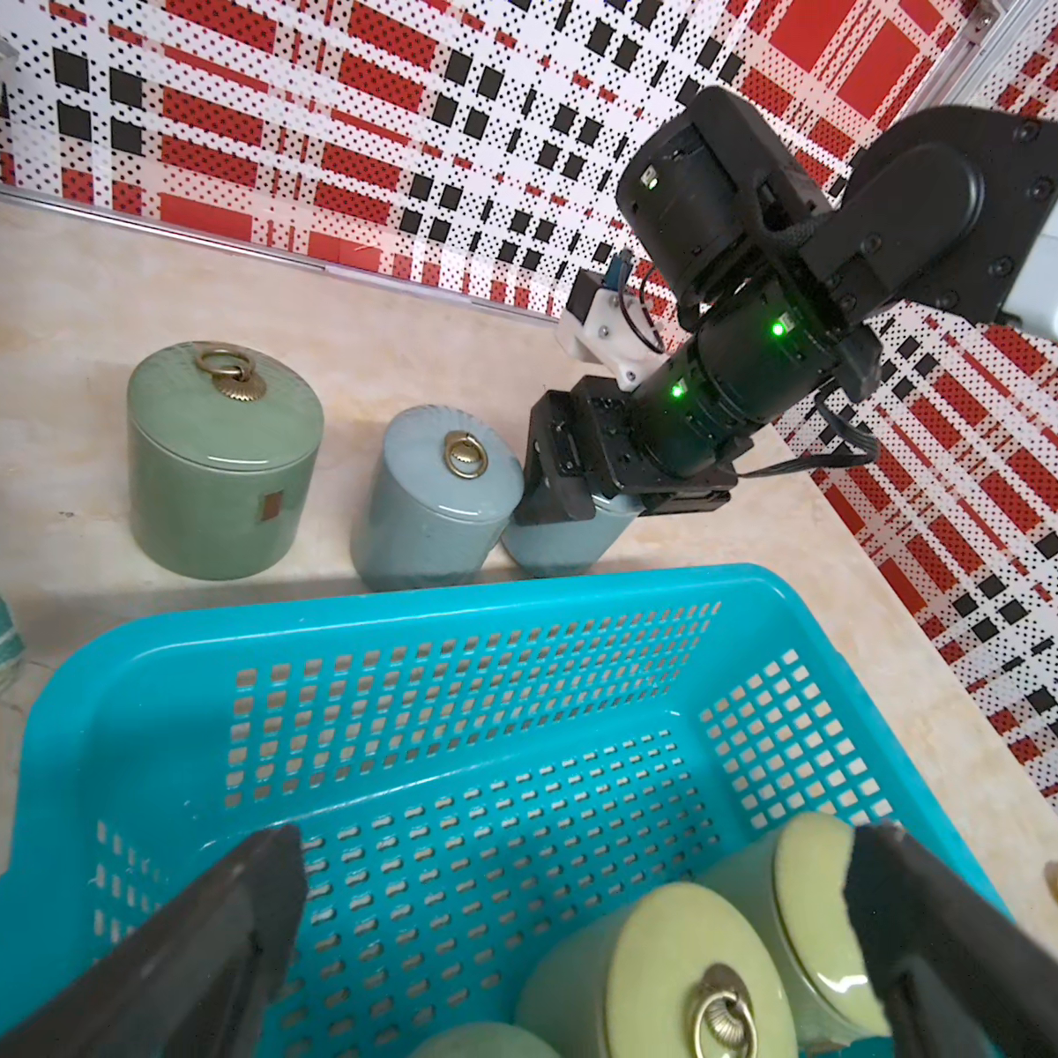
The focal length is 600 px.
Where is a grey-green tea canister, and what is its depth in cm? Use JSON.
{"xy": [225, 416], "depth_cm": 26.7}
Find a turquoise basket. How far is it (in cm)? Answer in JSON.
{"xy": [519, 751], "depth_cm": 32.9}
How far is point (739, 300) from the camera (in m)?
0.270
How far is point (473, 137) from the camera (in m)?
0.553
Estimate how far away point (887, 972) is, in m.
0.086
